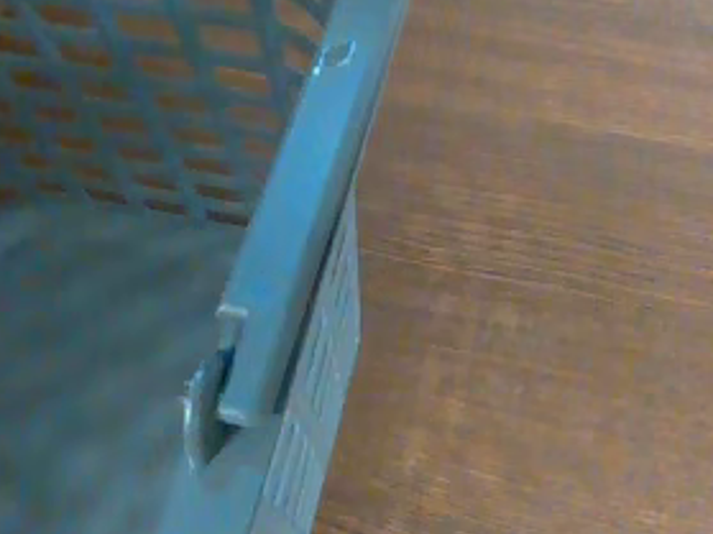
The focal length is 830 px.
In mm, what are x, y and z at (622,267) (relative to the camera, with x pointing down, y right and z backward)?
(0, 146, -450)

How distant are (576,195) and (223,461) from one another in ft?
1.171

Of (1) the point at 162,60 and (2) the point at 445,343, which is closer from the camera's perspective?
(1) the point at 162,60

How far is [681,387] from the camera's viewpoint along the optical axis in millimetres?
420

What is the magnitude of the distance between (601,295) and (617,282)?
0.011m

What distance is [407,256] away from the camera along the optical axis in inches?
18.53

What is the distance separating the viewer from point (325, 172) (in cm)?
17.3

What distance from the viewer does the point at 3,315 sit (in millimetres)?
460

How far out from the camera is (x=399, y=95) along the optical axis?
51.8 cm

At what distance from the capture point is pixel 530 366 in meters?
0.435

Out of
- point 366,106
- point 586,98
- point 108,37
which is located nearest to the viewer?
point 366,106

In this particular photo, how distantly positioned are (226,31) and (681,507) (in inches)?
11.84

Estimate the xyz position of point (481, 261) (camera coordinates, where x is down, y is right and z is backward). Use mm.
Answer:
(-3, 70, -463)

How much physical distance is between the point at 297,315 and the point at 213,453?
0.098 feet

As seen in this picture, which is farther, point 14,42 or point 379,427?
point 379,427

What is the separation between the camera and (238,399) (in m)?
0.155

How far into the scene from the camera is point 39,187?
18.69 inches

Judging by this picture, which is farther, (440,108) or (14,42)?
(440,108)

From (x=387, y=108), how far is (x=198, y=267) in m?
0.156

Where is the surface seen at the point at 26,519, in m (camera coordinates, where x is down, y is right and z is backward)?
(0.120, -0.156, -0.411)

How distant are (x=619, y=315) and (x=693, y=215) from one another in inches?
2.97

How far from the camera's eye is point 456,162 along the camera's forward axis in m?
0.493

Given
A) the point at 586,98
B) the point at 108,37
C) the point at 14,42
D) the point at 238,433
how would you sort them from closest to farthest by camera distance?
the point at 238,433 → the point at 108,37 → the point at 14,42 → the point at 586,98
